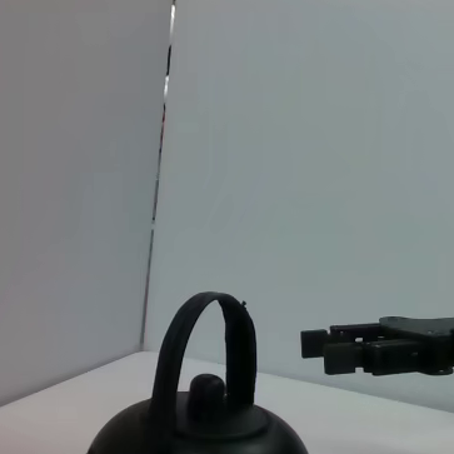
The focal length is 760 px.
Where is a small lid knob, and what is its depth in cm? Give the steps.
Location: (206, 392)
Endpoints: (205, 374), (205, 420)
Span in the image = 420 - 374 = 46 px
Actual span ≈ 2.5 cm
Distance = focal length × actual span / span in the image = 760 × 2.5 / 46 = 41.3 cm
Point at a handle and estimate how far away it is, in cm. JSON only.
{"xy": [240, 329], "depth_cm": 45.2}
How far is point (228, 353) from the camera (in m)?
0.461
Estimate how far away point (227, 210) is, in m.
0.854
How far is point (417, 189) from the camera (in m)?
0.782
